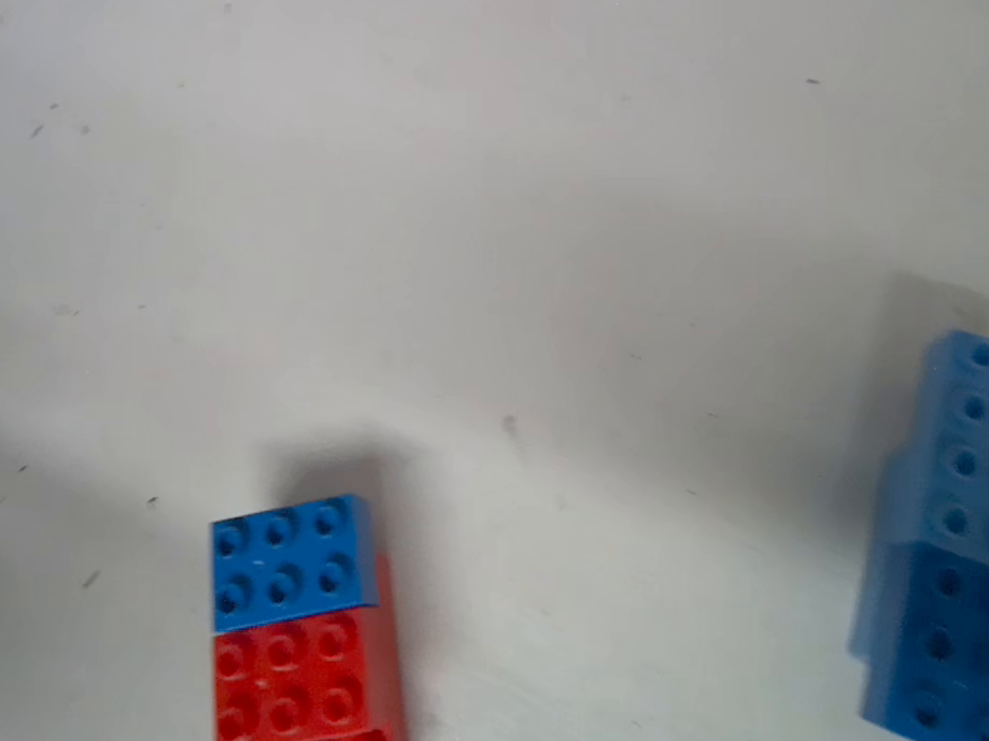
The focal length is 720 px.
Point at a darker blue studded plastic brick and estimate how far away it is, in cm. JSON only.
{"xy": [292, 559], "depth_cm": 21.4}
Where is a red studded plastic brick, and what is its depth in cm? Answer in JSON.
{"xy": [306, 677], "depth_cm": 20.5}
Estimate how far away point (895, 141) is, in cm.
26.0
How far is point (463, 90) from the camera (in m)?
0.285
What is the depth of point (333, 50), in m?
0.296
